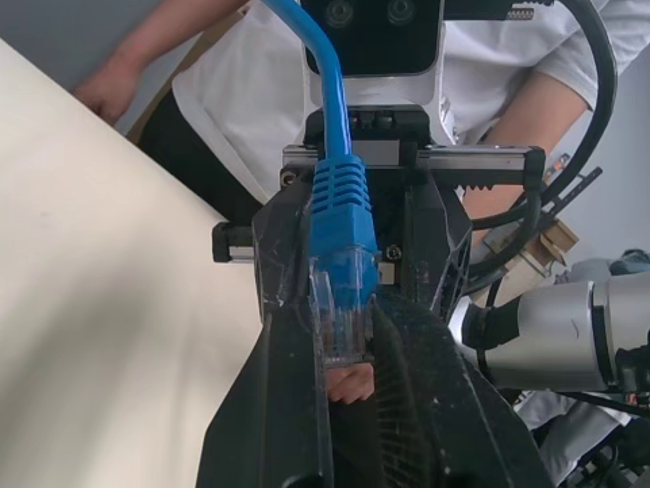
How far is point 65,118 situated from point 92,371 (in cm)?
33.1

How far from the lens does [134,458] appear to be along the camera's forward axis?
0.276 metres

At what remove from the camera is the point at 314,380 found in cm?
6.9

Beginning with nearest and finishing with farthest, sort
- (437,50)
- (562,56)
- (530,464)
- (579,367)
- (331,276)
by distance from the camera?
(530,464)
(331,276)
(437,50)
(579,367)
(562,56)

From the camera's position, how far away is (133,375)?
32.4 centimetres

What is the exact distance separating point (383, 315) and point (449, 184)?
0.311 ft

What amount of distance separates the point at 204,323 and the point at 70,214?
0.135m

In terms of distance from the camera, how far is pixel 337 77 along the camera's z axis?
126 mm

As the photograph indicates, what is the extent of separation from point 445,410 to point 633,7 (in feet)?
2.344

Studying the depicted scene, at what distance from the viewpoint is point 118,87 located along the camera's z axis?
706mm

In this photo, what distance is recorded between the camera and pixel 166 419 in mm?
317

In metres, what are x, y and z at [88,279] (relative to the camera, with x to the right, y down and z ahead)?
(-0.165, 0.025, 0.362)

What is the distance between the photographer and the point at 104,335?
0.332 metres

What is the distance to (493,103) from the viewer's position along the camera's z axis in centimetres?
67.7

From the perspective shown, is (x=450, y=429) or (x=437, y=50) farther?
(x=437, y=50)

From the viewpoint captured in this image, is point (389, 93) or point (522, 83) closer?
point (389, 93)

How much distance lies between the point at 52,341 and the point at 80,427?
0.190ft

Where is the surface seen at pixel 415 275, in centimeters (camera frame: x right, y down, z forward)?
(2.0, 0.7, 12.2)

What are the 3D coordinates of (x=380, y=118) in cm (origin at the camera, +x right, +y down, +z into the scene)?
(1.7, -3.8, 16.6)

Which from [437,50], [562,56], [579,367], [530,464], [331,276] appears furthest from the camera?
[562,56]

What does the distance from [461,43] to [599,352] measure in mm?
435

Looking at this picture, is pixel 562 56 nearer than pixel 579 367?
No

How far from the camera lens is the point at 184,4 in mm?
702
